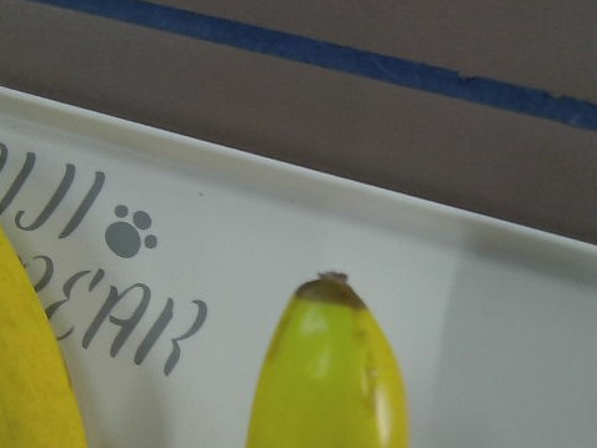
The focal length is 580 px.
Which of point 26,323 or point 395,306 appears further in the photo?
point 395,306

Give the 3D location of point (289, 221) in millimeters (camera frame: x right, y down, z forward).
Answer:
(-3, -1, 204)

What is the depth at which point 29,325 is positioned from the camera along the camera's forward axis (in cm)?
17.7

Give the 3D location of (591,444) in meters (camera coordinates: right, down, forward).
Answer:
(0.093, 0.070, 0.186)

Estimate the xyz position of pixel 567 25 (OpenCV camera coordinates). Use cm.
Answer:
(9.3, -6.9, 20.7)

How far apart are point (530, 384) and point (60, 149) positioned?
0.185 metres

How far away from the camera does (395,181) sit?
206 millimetres

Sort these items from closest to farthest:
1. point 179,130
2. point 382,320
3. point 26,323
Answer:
point 26,323, point 382,320, point 179,130

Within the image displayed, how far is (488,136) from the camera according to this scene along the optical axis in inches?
8.06

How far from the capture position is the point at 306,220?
0.203 meters

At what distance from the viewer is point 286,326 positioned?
5.06 inches

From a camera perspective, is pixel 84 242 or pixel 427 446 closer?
pixel 427 446

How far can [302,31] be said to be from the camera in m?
0.218

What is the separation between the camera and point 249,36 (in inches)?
8.65

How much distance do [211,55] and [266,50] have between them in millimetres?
21

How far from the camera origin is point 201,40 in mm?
222

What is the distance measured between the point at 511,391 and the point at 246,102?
136 millimetres

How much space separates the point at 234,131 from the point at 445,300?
3.79 inches

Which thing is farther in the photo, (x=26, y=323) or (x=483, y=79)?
(x=483, y=79)

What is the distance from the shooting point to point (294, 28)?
21.9 cm

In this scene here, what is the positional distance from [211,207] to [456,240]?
0.085m

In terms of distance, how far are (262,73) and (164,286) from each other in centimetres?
8.7

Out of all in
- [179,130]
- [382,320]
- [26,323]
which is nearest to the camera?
[26,323]
